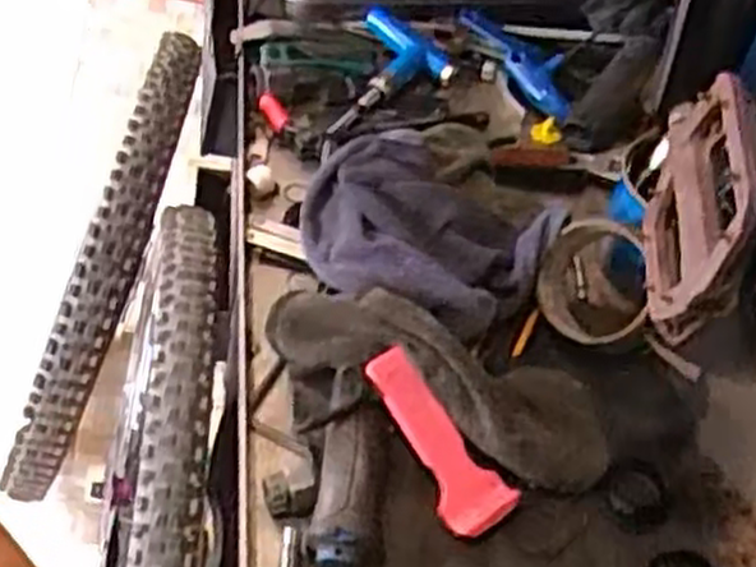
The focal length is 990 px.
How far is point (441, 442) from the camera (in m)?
0.606
